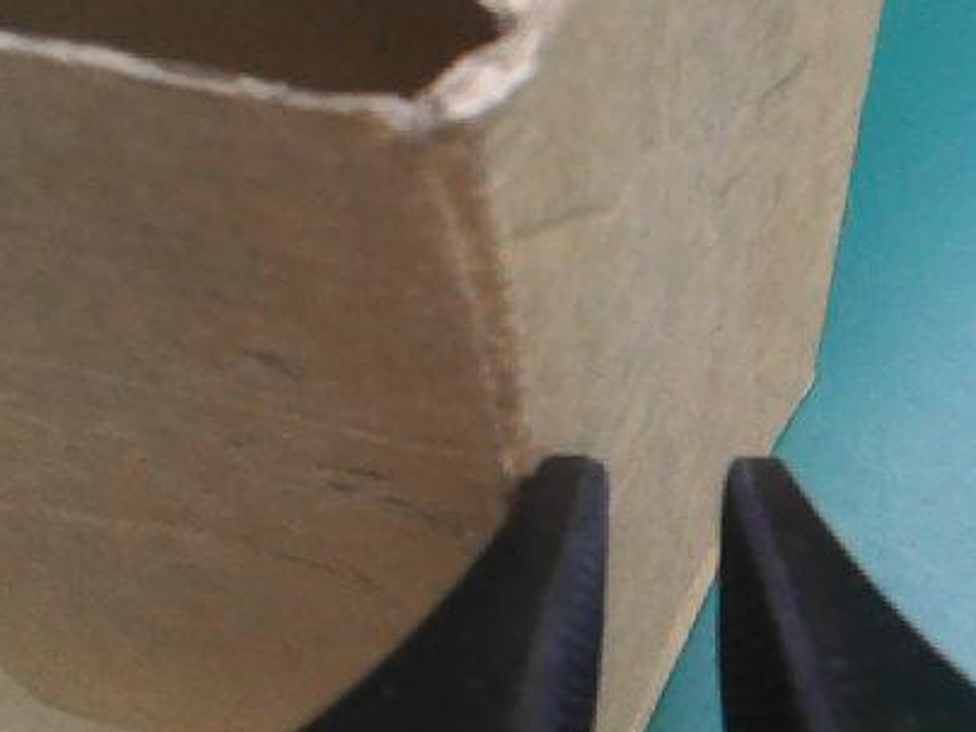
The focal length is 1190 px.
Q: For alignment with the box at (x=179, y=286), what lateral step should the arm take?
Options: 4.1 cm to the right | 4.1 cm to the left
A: 4.1 cm to the left
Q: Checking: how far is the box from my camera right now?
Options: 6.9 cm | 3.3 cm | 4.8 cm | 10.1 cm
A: 10.1 cm
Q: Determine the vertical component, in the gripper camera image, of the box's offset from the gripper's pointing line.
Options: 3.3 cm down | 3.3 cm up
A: 3.3 cm up
